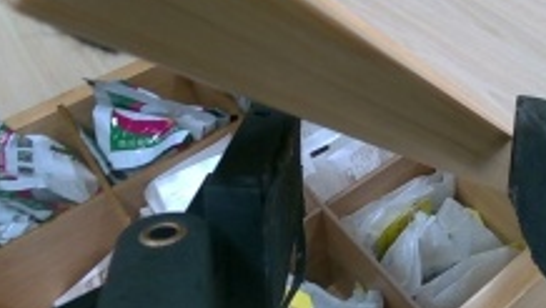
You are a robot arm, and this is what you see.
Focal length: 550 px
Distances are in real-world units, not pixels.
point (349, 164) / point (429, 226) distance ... 59 millimeters
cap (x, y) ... not found
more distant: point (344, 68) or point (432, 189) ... point (432, 189)
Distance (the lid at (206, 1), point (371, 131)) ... 36 millimeters
